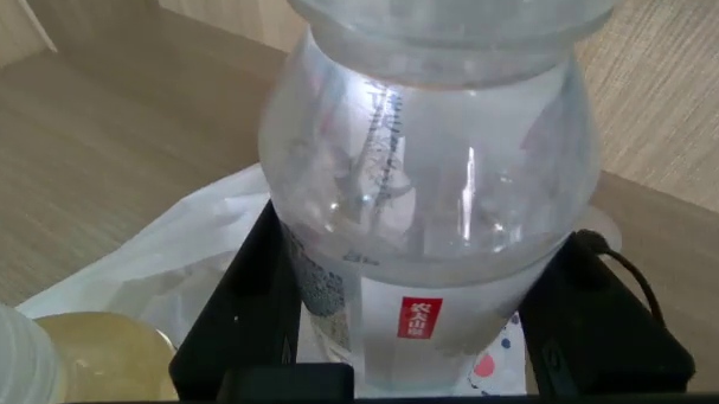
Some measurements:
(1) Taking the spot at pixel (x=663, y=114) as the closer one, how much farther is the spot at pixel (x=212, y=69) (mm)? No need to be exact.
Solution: 152 mm behind.
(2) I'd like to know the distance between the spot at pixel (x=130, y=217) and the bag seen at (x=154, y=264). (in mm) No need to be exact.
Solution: approx 95 mm
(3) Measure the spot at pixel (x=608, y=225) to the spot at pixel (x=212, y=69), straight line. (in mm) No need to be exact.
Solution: I'd say 407 mm.
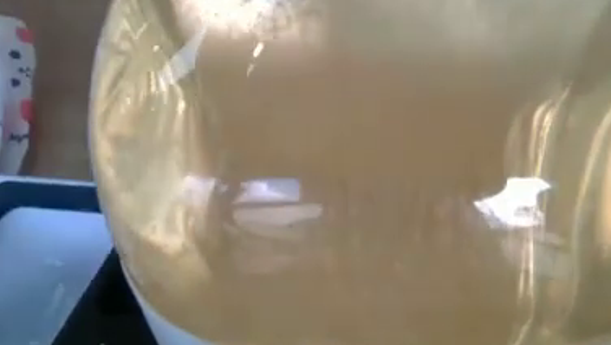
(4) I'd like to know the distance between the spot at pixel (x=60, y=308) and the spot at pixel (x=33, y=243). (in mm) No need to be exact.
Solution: approx 34 mm
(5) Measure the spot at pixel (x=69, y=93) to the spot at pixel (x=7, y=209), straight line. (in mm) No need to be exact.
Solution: I'd say 153 mm.
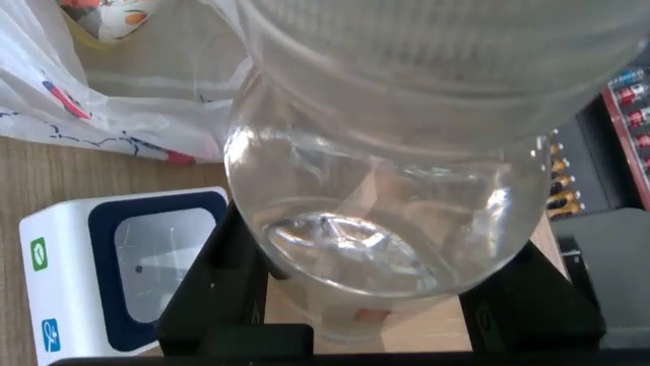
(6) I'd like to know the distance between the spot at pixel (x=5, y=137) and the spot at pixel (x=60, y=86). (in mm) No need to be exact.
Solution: approx 53 mm
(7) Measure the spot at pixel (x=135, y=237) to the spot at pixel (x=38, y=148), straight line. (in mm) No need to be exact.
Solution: I'd say 98 mm.
